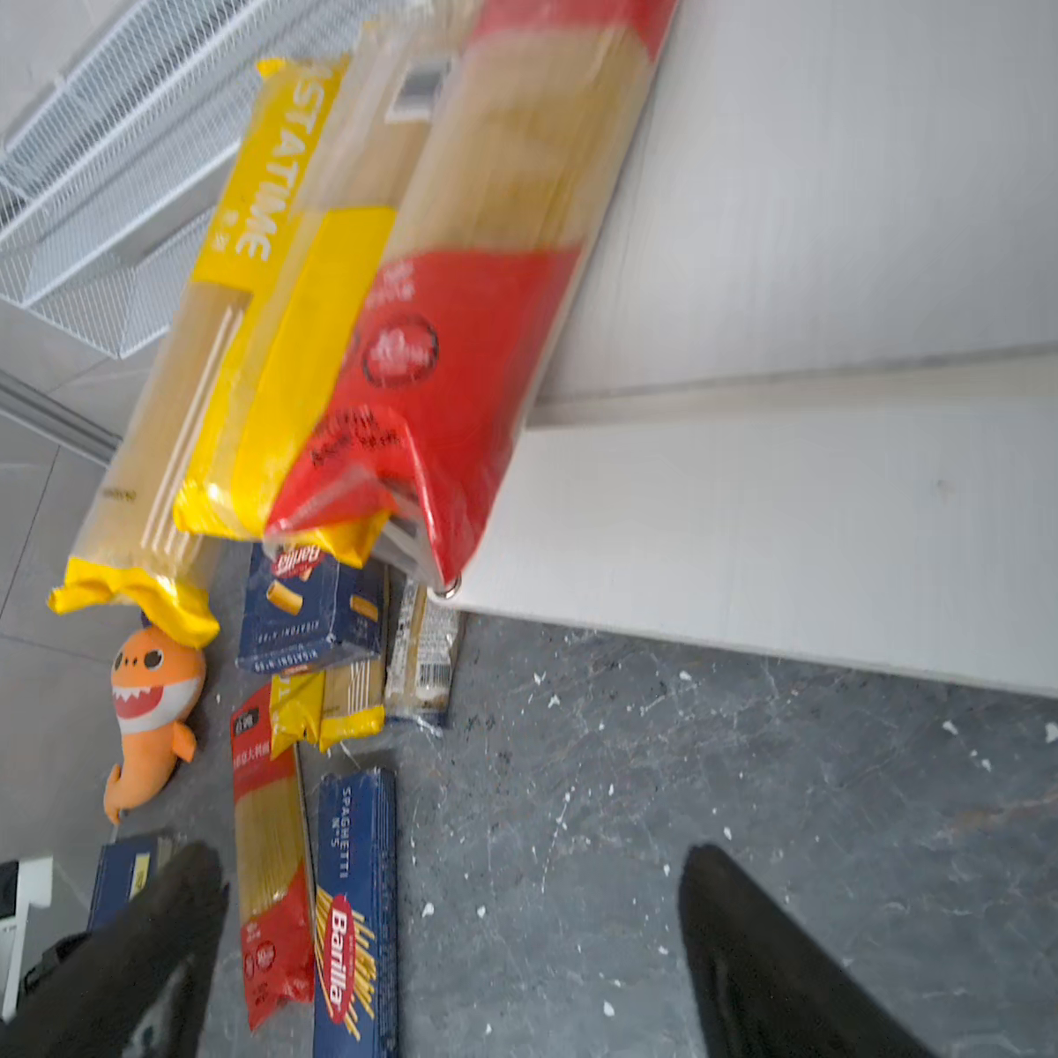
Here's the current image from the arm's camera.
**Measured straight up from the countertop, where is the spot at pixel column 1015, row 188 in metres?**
It's 0.350 m up.

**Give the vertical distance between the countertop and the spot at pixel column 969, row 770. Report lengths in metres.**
Its height is 0.000 m.

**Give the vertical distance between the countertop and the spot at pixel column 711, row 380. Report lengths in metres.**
Its height is 0.349 m.

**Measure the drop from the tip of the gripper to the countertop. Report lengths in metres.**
The tips are 0.404 m up.

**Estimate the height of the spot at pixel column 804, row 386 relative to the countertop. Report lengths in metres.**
Its height is 0.346 m.

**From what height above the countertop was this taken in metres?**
It's 0.495 m up.

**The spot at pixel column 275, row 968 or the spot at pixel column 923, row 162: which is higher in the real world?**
The spot at pixel column 923, row 162 is higher.

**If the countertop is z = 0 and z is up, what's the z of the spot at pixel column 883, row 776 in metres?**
It's 0.000 m up.

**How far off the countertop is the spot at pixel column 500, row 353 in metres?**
It's 0.385 m up.

